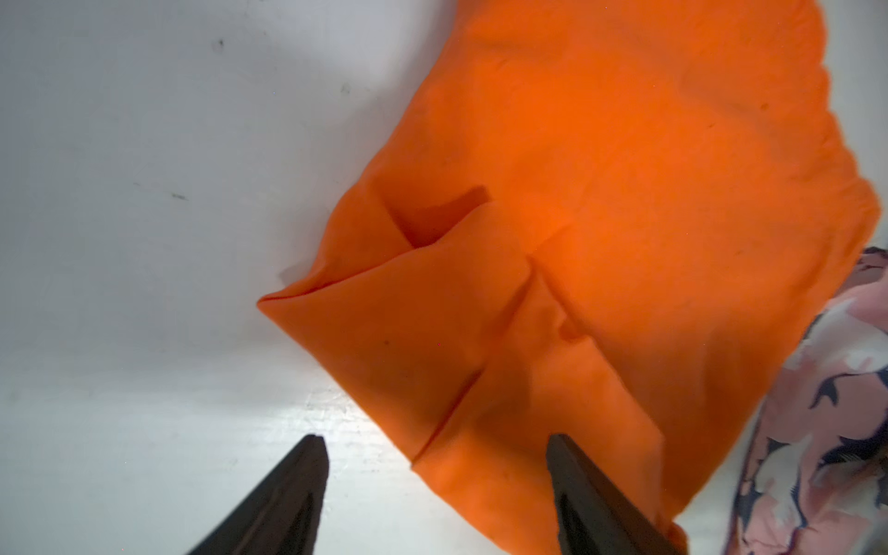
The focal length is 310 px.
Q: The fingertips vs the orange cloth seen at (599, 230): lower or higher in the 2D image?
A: The fingertips are lower in the 2D image.
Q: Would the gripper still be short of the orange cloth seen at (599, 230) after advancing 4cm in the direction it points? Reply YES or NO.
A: YES
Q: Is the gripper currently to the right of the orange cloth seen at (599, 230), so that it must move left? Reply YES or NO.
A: NO
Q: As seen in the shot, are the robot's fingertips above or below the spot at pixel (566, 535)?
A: The robot's fingertips appear above the spot at pixel (566, 535) in the shot.
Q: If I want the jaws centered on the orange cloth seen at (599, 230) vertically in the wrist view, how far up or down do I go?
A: According to the wrist camera, the orange cloth seen at (599, 230) sits relative to the claw's center line at 3.3cm up.
